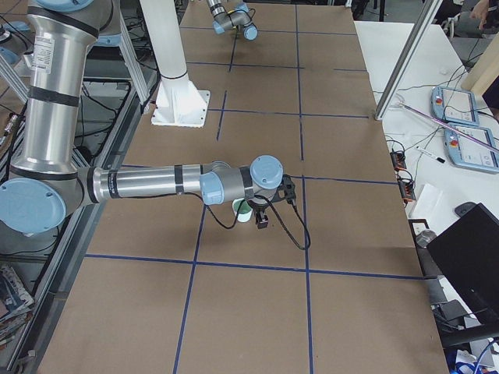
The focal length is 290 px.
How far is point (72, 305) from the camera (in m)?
0.940
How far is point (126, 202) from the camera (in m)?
1.161
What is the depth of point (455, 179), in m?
1.357
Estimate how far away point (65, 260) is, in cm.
184.0
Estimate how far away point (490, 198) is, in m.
1.304
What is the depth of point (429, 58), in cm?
195.4
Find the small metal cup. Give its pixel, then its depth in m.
(424, 238), 1.088 m
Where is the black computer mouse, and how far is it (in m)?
(460, 210), 1.228 m
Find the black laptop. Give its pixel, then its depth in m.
(465, 256), 0.841 m
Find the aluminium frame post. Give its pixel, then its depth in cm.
(405, 66), 118.5 cm
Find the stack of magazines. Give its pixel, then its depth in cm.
(16, 303), 151.9 cm
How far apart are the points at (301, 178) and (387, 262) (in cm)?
45.5
